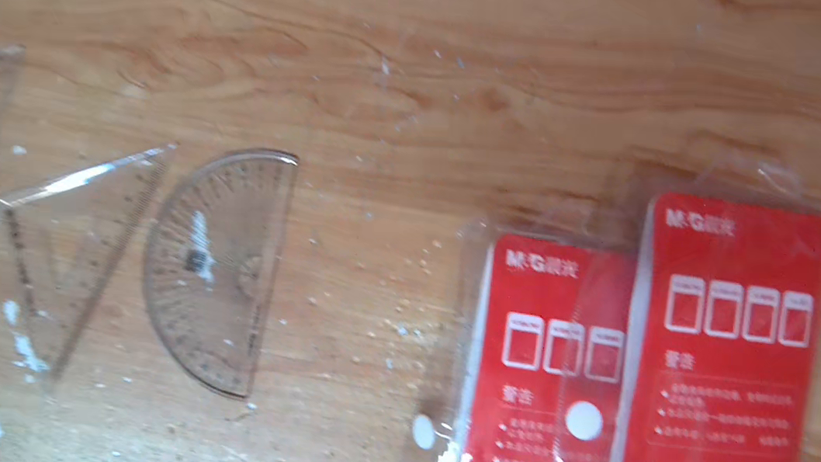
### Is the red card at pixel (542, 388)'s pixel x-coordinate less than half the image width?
No.

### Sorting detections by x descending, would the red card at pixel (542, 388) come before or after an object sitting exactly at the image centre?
Before.

